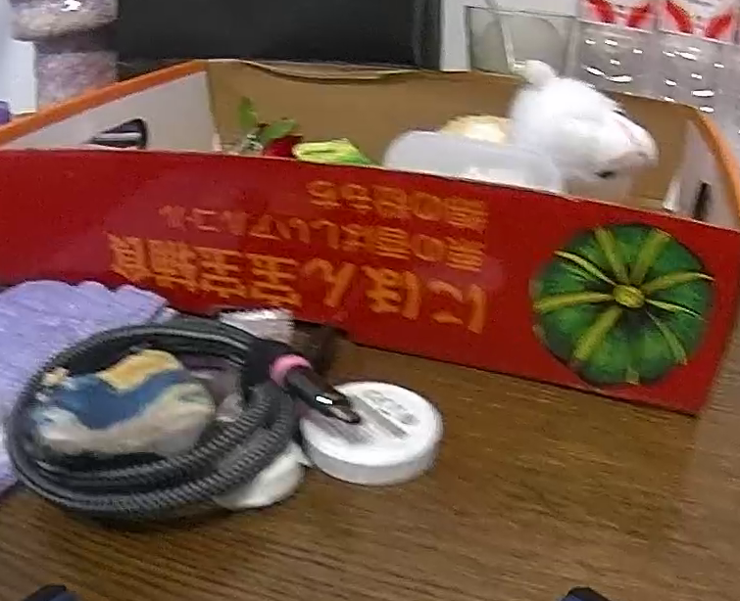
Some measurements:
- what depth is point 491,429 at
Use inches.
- 9.0 in.
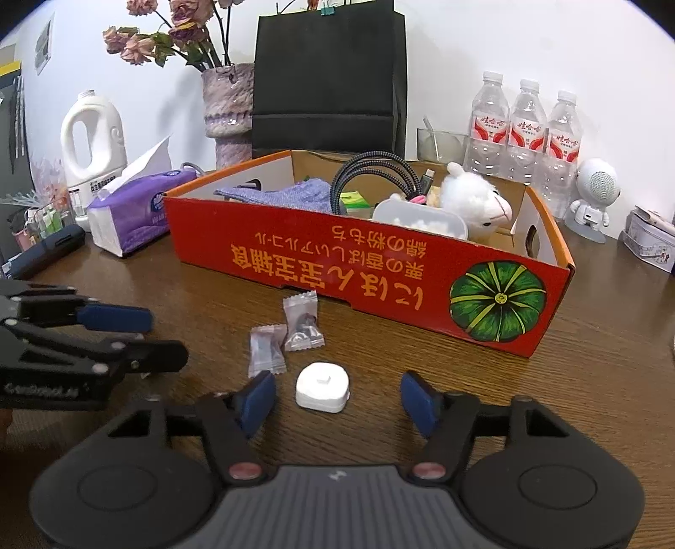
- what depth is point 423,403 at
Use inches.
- 4.1 in.
